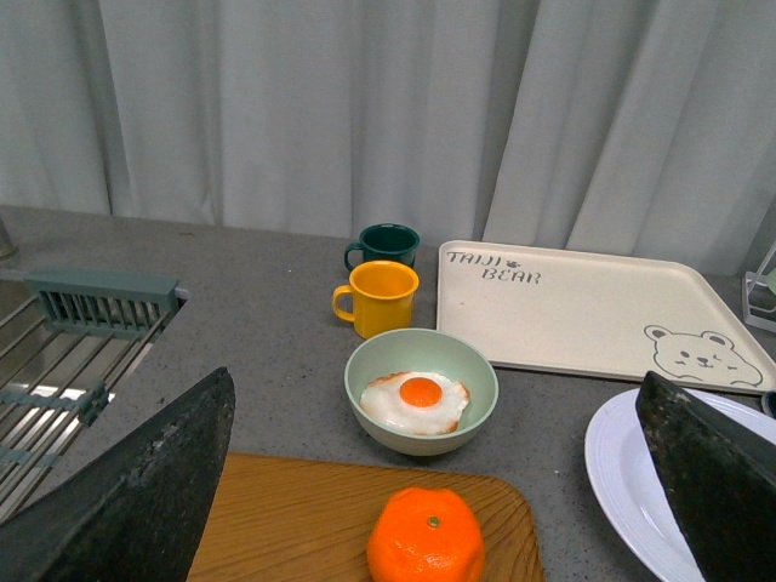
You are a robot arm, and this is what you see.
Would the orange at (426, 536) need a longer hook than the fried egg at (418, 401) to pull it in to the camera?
no
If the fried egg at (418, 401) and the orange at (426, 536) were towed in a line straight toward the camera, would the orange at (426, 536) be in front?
yes
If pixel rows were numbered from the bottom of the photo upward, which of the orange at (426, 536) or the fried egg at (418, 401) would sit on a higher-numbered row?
the fried egg
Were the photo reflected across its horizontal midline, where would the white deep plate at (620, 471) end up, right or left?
right
